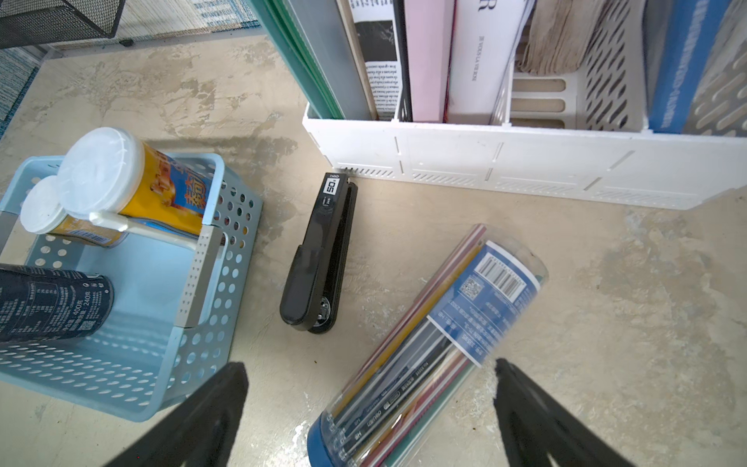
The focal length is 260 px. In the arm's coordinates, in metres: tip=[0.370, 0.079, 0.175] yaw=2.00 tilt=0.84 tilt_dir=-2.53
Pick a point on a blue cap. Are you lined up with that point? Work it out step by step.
Blue cap: pixel (321, 447)
Going straight down, the gripper lands at: (400, 358)
Error right in the picture ≈ -0.058 m
Error up in the picture ≈ -0.054 m
Picture right, in the arm's axes = (cos(yaw), sin(yaw)) = (cos(2.00), sin(2.00)) = (-0.416, 0.909)
Picture up, in the arm's axes = (-sin(yaw), cos(yaw)) = (-0.909, -0.416)
Move = error right * picture right + error up * picture up = -0.058 * (-0.416, 0.909) + (-0.054) * (-0.909, -0.416) = (0.073, -0.030) m
New position = tip + move = (0.370, 0.079) + (0.073, -0.030) = (0.443, 0.049) m
Length of the move = sqrt(0.073^2 + (-0.030)^2) = 0.079 m
Lined up (within 0.02 m)? 0.079 >= 0.02, so no
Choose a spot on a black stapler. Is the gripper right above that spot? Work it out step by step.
Black stapler: pixel (320, 259)
Going straight down, the gripper lands at: (400, 358)
Error right in the picture ≈ -0.068 m
Error up in the picture ≈ 0.073 m
Picture right, in the arm's axes = (cos(yaw), sin(yaw)) = (cos(2.00), sin(2.00)) = (-0.416, 0.909)
Picture up, in the arm's axes = (-sin(yaw), cos(yaw)) = (-0.909, -0.416)
Move = error right * picture right + error up * picture up = -0.068 * (-0.416, 0.909) + 0.073 * (-0.909, -0.416) = (-0.038, -0.092) m
New position = tip + move = (0.370, 0.079) + (-0.038, -0.092) = (0.332, -0.013) m
Length of the move = sqrt((-0.038)^2 + (-0.092)^2) = 0.100 m
Lined up (within 0.02 m)? 0.100 >= 0.02, so no
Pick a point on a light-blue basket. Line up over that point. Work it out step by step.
Light-blue basket: pixel (121, 364)
Going straight down, the gripper lands at: (400, 358)
Error right in the picture ≈ -0.309 m
Error up in the picture ≈ -0.015 m
Picture right, in the arm's axes = (cos(yaw), sin(yaw)) = (cos(2.00), sin(2.00)) = (-0.416, 0.909)
Picture up, in the arm's axes = (-sin(yaw), cos(yaw)) = (-0.909, -0.416)
Move = error right * picture right + error up * picture up = -0.309 * (-0.416, 0.909) + (-0.015) * (-0.909, -0.416) = (0.142, -0.275) m
New position = tip + move = (0.370, 0.079) + (0.142, -0.275) = (0.512, -0.196) m
Length of the move = sqrt(0.142^2 + (-0.275)^2) = 0.309 m
Lined up before the move (within 0.02 m)? 0.309 >= 0.02, so no
